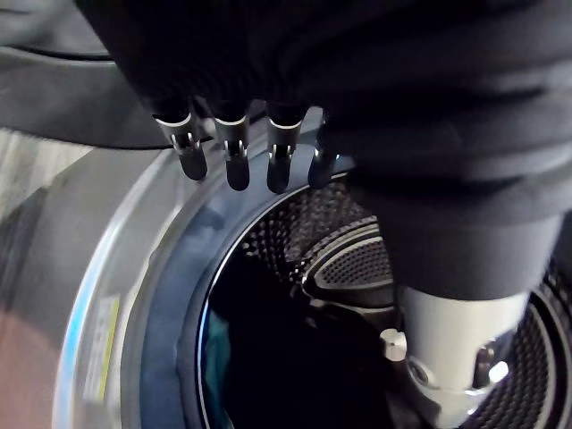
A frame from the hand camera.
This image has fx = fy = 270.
Prompt: What depth would a depth sensor at the camera report for the spot at [273, 125]? Report lengths in mm.
Response: 133mm

Prompt: Quick one: depth of the spot at [341, 69]? Report lengths in mm.
Response: 60mm

Prompt: closest to cam between the spot at [94, 88] and the spot at [244, 142]?
Response: The spot at [244, 142]

